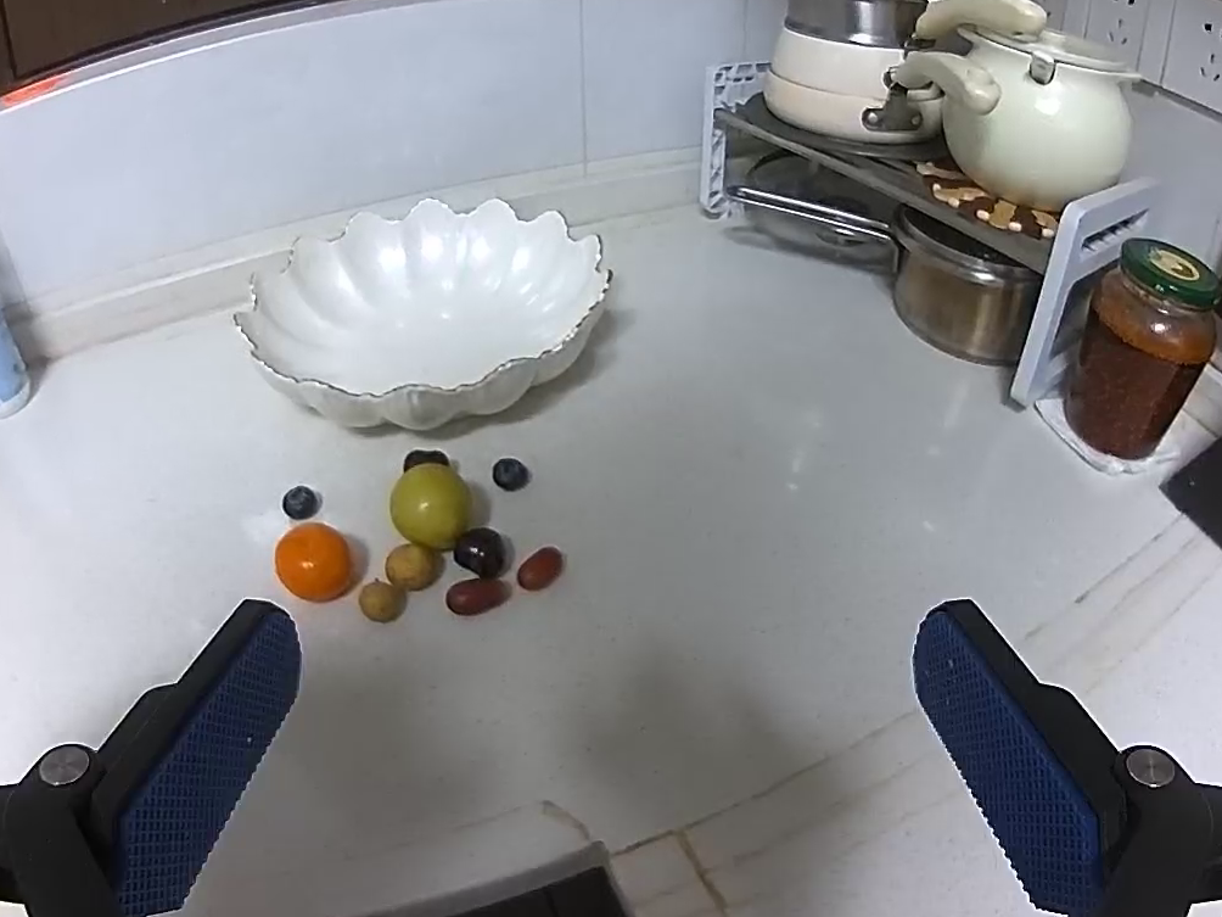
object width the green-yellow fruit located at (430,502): 48 mm.
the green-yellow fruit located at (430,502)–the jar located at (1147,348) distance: 467 mm.
